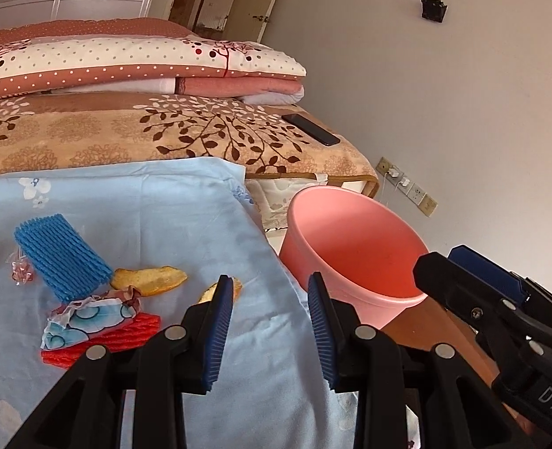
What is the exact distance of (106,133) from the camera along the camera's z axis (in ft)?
1.194

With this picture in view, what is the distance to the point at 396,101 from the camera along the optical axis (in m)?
1.296

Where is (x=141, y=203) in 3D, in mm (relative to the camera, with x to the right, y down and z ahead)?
(-160, -23, 296)

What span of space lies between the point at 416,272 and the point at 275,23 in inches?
104.95

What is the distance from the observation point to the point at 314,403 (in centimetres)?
18.0

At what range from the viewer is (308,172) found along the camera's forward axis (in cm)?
55.5

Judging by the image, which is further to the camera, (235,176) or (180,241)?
(235,176)

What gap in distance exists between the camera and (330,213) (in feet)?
1.406

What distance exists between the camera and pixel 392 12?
1.145 m

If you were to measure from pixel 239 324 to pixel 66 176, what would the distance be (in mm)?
272

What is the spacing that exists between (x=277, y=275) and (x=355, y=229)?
218 mm

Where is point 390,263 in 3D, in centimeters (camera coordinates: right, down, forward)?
(18.8, 6.5, 41.8)

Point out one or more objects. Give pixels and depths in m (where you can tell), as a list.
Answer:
- light blue floral cloth [190, 203]: 0.327 m
- red foam net [123, 334]

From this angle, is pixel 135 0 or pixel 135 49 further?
pixel 135 0

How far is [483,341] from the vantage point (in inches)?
3.03

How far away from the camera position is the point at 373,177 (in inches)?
25.25

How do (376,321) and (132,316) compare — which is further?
(376,321)

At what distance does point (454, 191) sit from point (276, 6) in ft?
7.427
